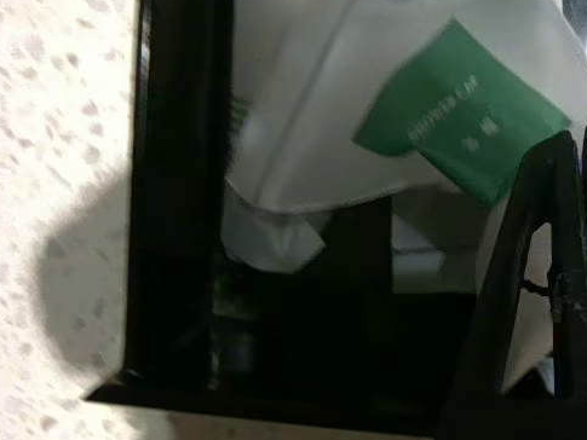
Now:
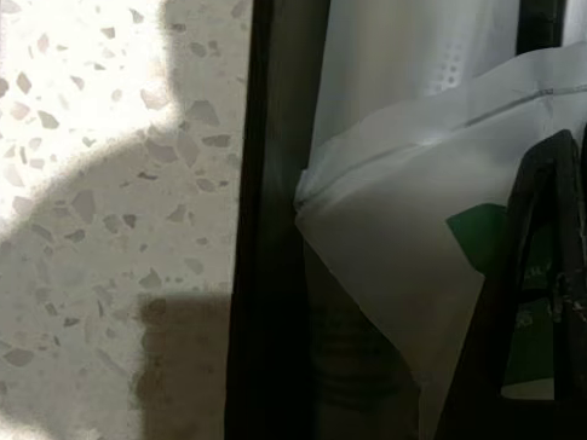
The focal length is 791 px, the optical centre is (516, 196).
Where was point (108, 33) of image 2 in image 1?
out of view
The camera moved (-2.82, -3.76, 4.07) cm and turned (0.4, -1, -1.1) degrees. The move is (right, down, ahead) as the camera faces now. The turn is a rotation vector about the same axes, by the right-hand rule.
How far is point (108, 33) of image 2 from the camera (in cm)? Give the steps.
In image 1: out of view, so can't triangulate
Estimated depth ≈ 14.8 cm
